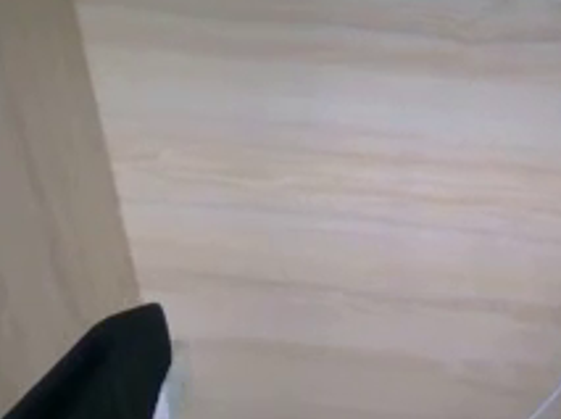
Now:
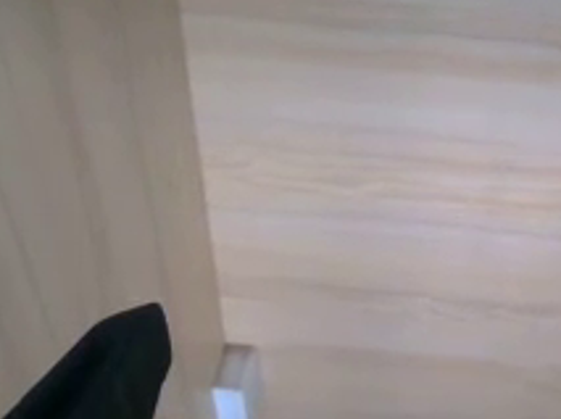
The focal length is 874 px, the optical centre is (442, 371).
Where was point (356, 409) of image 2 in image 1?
[284, 403]
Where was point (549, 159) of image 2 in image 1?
[452, 152]
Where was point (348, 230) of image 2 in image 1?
[260, 223]
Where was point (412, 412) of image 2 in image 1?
[339, 406]
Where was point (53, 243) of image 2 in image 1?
out of view
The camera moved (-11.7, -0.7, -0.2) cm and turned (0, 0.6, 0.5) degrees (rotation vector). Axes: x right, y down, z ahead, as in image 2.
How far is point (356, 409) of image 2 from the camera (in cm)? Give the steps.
Match in image 1: (284, 403)
Lens distortion: small
With the camera's turn undone = (284, 403) rotated by (0, -0.6, -0.5) degrees = (275, 404)
Disparity in x = 275 - 356 = -81 px
Pixels from centre = 275 - 442 = -167 px
Depth = (focal length * move right - pixels from centre * move ahead) / disparity = (874 * (-11.7) - (-167) * (-0.2)) / (-81) = (-10225.8 - 33.4) / (-81) = -10259.2 / (-81) = 126.7 cm
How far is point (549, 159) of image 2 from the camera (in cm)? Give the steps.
Match in image 1: (452, 152)
Lens distortion: small
With the camera's turn undone = (452, 152) rotated by (0, -0.6, -0.5) degrees = (441, 152)
Disparity in x = 441 - 549 = -108 px
Pixels from centre = 441 - 442 = -1 px
Depth = (focal length * move right - pixels from centre * move ahead) / disparity = (874 * (-11.7) - (-1) * (-0.2)) / (-108) = (-10225.8 - 0.2) / (-108) = -10226 / (-108) = 94.7 cm
